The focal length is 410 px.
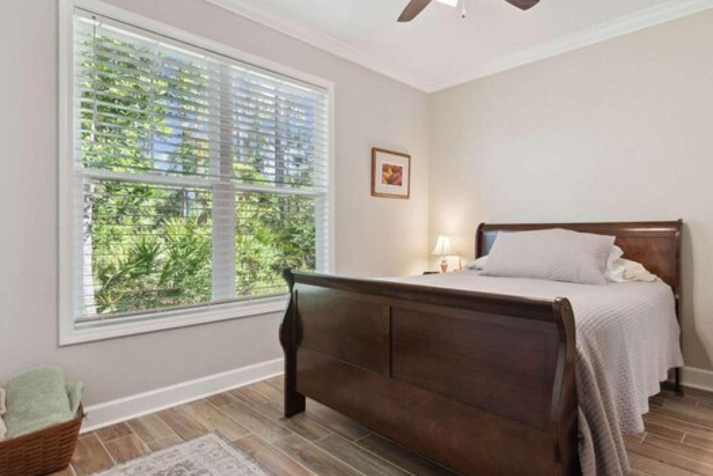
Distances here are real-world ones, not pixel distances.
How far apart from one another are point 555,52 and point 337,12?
184 centimetres

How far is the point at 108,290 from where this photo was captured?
7.89 feet

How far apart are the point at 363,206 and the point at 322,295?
1.63 metres

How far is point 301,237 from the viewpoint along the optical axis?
3300 millimetres

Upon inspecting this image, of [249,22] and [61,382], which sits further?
[249,22]

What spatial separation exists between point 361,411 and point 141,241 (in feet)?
5.36

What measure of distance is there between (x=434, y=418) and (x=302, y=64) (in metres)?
2.74

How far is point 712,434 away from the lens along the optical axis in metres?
2.02

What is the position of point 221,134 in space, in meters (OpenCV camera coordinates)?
(-0.91, -0.70, 2.82)

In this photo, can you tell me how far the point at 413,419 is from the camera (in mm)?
1686

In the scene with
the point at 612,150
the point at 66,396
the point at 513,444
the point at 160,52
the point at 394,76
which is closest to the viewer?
the point at 513,444

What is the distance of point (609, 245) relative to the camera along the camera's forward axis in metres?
2.65

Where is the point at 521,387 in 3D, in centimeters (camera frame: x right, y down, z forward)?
(55, 49, 131)

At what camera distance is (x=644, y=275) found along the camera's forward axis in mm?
2632

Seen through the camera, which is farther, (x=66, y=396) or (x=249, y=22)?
(x=249, y=22)

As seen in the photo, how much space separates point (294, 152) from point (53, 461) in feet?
7.56

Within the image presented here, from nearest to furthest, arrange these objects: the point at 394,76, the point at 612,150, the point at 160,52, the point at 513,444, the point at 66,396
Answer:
the point at 513,444
the point at 66,396
the point at 160,52
the point at 612,150
the point at 394,76

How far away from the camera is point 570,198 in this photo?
3.28m

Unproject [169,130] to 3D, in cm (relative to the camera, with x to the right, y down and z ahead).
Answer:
(-115, -67, 258)

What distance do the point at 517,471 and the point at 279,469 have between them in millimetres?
1054

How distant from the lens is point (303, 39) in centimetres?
320

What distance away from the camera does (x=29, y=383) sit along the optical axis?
6.62ft

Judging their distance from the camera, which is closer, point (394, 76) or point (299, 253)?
point (299, 253)
